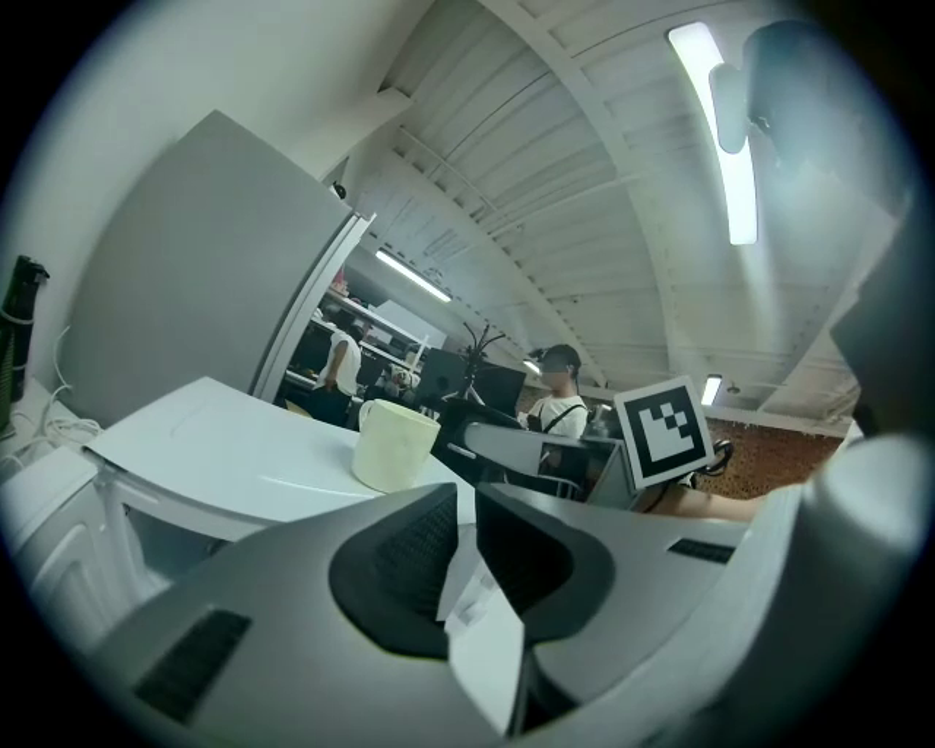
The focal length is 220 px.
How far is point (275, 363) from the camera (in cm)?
41.0
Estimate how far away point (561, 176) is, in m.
1.260
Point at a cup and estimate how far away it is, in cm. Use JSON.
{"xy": [398, 437], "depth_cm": 20.9}
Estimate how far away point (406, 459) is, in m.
0.215
